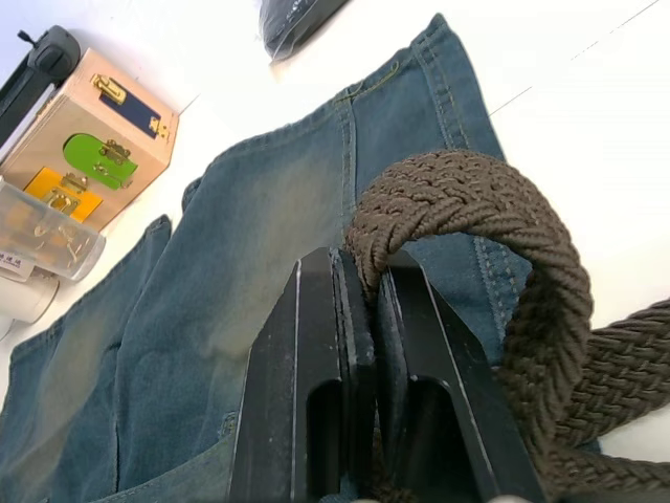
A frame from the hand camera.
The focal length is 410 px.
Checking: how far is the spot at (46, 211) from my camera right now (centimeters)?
Estimated at 47.7 cm.
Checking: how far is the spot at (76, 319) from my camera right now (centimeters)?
Estimated at 43.7 cm.
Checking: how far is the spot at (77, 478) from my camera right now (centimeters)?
Estimated at 27.0 cm.
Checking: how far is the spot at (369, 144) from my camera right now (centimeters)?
Estimated at 23.3 cm.
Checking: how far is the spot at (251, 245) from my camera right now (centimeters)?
Estimated at 26.1 cm.
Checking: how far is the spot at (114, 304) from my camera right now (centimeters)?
Estimated at 39.4 cm.
